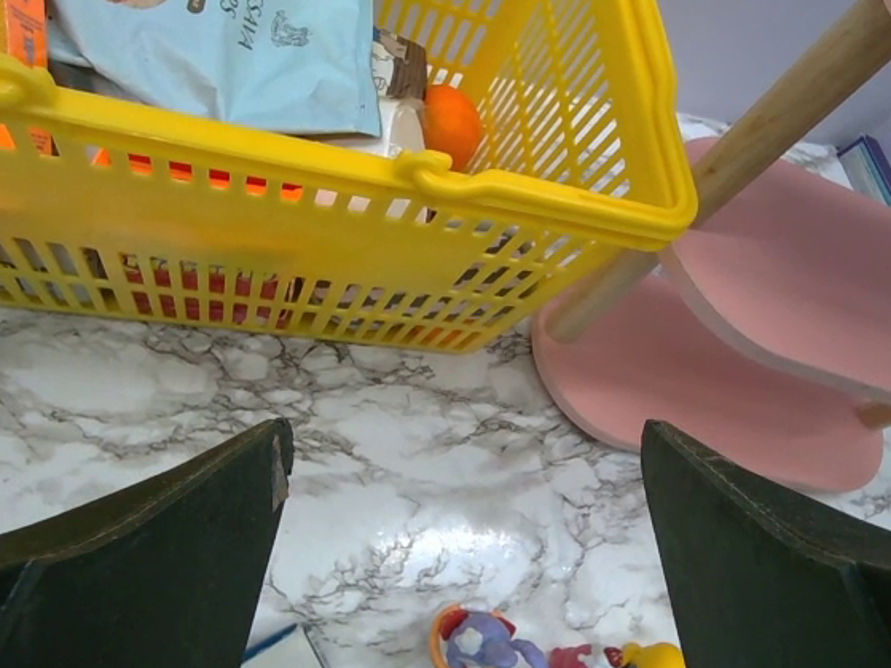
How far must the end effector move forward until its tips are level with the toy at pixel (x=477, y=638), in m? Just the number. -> 0.02
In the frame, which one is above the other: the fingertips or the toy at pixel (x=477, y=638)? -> the fingertips
